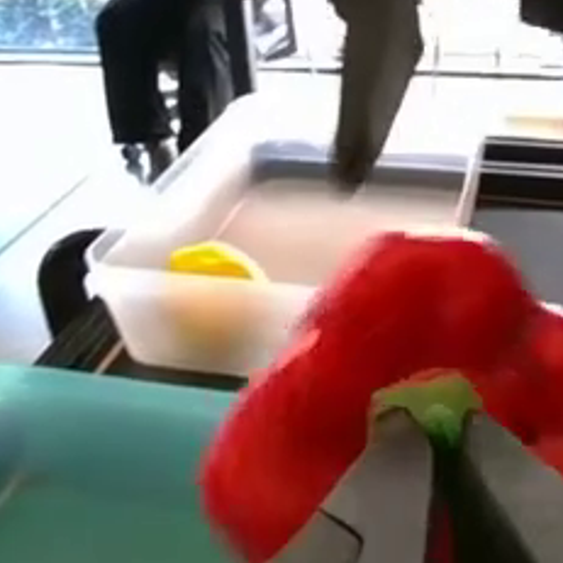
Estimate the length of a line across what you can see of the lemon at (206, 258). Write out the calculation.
Actual size ≈ 4.5 cm
Edge pixels: (172, 255), (255, 263)
Apparent size = √((255 − 172)² + (263 − 255)²) = 83 px
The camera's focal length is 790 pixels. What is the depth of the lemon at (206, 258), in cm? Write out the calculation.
Distance from the camera = focal length × actual size ÷ apparent size = 790 × 4.5 ÷ 83 = 42.8 cm
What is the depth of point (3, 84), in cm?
330.1
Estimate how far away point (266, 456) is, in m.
0.12
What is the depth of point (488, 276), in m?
0.13
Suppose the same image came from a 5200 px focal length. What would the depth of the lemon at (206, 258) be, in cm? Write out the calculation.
Distance from the camera = focal length × actual size ÷ apparent size = 5200 × 4.5 ÷ 83 = 281.9 cm
